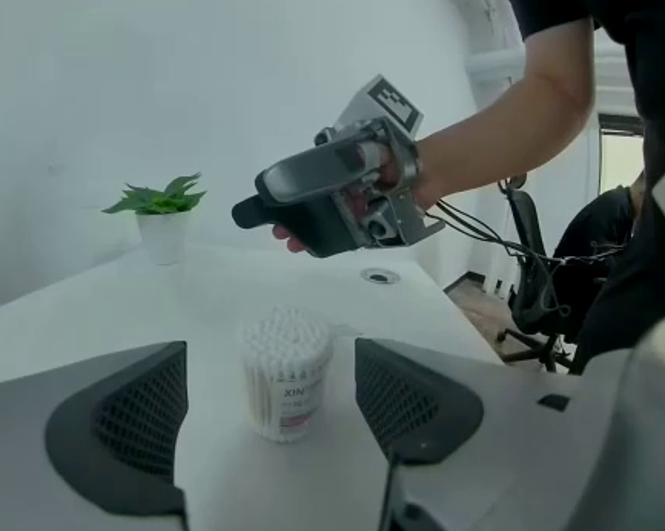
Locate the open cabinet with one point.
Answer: open cabinet not visible
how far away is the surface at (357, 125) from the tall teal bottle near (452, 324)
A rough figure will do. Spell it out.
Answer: not in this picture
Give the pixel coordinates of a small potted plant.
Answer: (160, 221)
